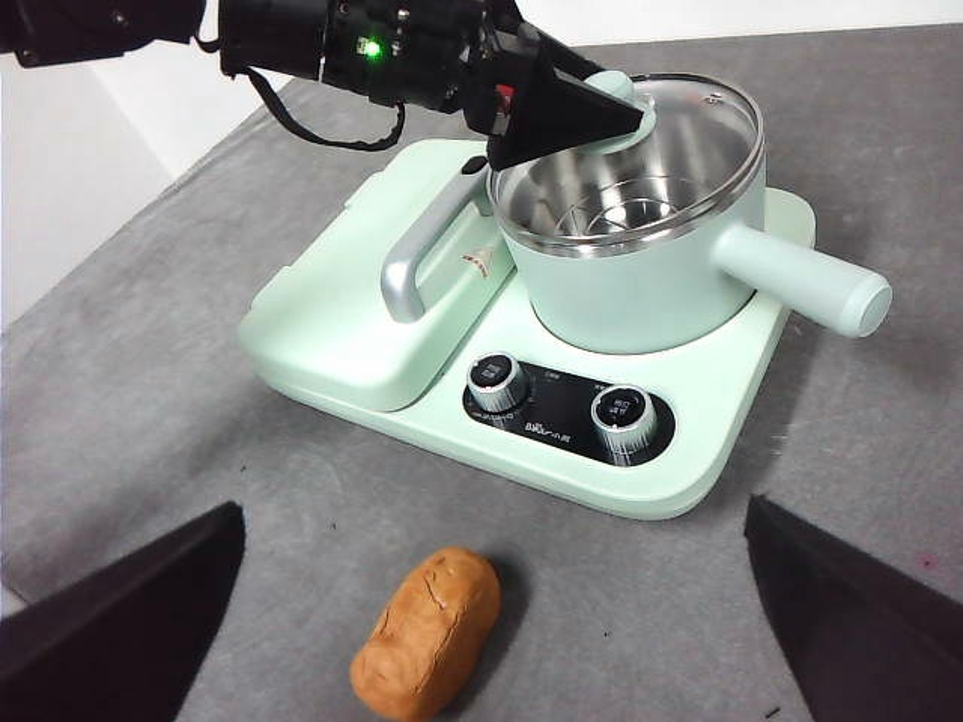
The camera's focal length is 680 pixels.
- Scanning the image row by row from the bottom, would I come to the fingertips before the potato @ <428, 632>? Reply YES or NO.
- NO.
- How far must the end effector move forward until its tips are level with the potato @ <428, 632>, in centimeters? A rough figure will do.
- About 17 cm along the axis.
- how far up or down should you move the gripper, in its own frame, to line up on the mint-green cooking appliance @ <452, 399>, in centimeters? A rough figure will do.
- Move 11 cm down.
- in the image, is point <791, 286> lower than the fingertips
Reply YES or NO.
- NO.
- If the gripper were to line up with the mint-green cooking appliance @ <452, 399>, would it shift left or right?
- Confirmed: left.
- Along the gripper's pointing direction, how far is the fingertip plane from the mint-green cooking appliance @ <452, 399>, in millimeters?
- Roughly 286 mm ahead of the tips.
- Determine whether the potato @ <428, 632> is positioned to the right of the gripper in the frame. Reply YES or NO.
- NO
